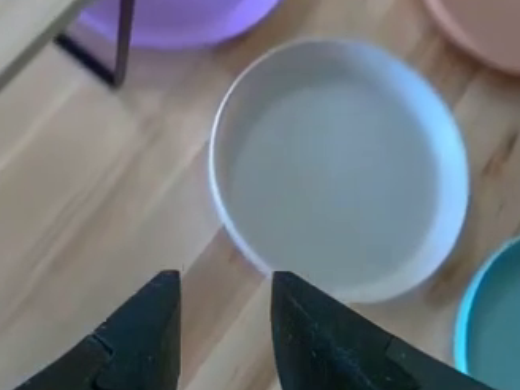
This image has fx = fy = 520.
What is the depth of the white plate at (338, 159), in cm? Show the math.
Real size: about 18.8 cm
Edges: (214, 121), (465, 212)
Size in pixels = sqrt((465 - 214)^2 + (212 - 121)^2) = 267 px
Distance from the camera = focal length * real size / size in pixels = 520 * 18.8 / 267 = 36.6 cm
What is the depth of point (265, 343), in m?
0.336
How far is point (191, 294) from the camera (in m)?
0.334
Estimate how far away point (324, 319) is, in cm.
8.1
